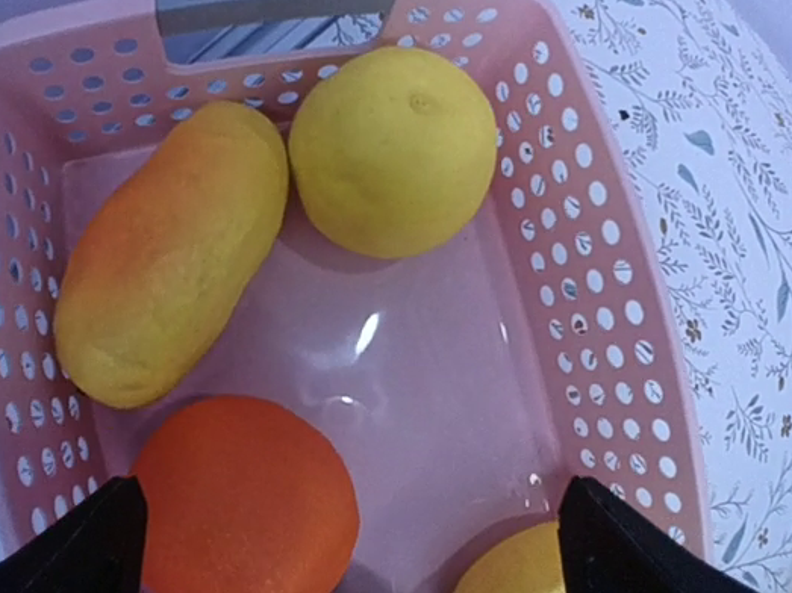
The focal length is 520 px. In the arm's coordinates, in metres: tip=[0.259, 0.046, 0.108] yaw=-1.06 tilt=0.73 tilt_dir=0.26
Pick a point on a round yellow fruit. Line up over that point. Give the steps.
Round yellow fruit: at (394, 149)
Going straight down, the gripper lands at: (315, 469)
Gap right in the image ≈ 0.022 m
Gap up in the image ≈ 0.096 m
Image right, in the arm's axes = (cos(yaw), sin(yaw)) = (cos(-1.06), sin(-1.06)) = (0.489, -0.872)
Image up, in the arm's axes = (-sin(yaw), cos(yaw)) = (0.872, 0.489)
Move = gap right × image right + gap up × image up = 0.022 × (0.489, -0.872) + 0.096 × (0.872, 0.489) = (0.094, 0.028) m
Target = tip + move = (0.259, 0.046) + (0.094, 0.028) = (0.353, 0.074) m
Length of the move = √(0.094² + 0.028²) = 0.098 m
Lined up before moving (within 0.02 m)? 0.098 ≥ 0.02, so no
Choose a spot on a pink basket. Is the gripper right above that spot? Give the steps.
Pink basket: at (629, 333)
Going straight down, the gripper lands at: (315, 469)
Gap right in the image ≈ 0.114 m
Gap up in the image ≈ 0.039 m
Image right, in the arm's axes = (cos(yaw), sin(yaw)) = (cos(-1.06), sin(-1.06)) = (0.489, -0.872)
Image up, in the arm's axes = (-sin(yaw), cos(yaw)) = (0.872, 0.489)
Move = gap right × image right + gap up × image up = 0.114 × (0.489, -0.872) + 0.039 × (0.872, 0.489) = (0.090, -0.080) m
Target = tip + move = (0.259, 0.046) + (0.090, -0.080) = (0.349, -0.034) m
Length of the move = √(0.090² + (-0.080)²) = 0.120 m
Lined up (within 0.02 m)? 0.120 ≥ 0.02, so no
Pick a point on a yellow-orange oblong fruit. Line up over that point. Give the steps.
Yellow-orange oblong fruit: at (176, 250)
Going straight down, the gripper lands at: (315, 469)
Gap right in the image ≈ -0.043 m
Gap up in the image ≈ 0.063 m
Image right, in the arm's axes = (cos(yaw), sin(yaw)) = (cos(-1.06), sin(-1.06)) = (0.489, -0.872)
Image up, in the arm's axes = (-sin(yaw), cos(yaw)) = (0.872, 0.489)
Move = gap right × image right + gap up × image up = -0.043 × (0.489, -0.872) + 0.063 × (0.872, 0.489) = (0.034, 0.068) m
Target = tip + move = (0.259, 0.046) + (0.034, 0.068) = (0.293, 0.114) m
Length of the move = √(0.034² + 0.068²) = 0.076 m
Lined up before moving (within 0.02 m)? 0.076 ≥ 0.02, so no
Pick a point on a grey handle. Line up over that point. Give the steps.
Grey handle: at (273, 0)
Going straight down, the gripper lands at: (315, 469)
Gap right in the image ≈ -0.020 m
Gap up in the image ≈ 0.140 m
Image right, in the arm's axes = (cos(yaw), sin(yaw)) = (cos(-1.06), sin(-1.06)) = (0.489, -0.872)
Image up, in the arm's axes = (-sin(yaw), cos(yaw)) = (0.872, 0.489)
Move = gap right × image right + gap up × image up = -0.020 × (0.489, -0.872) + 0.140 × (0.872, 0.489) = (0.112, 0.086) m
Target = tip + move = (0.259, 0.046) + (0.112, 0.086) = (0.371, 0.132) m
Length of the move = √(0.112² + 0.086²) = 0.141 m
Lined up before moving (within 0.02 m)? 0.141 ≥ 0.02, so no
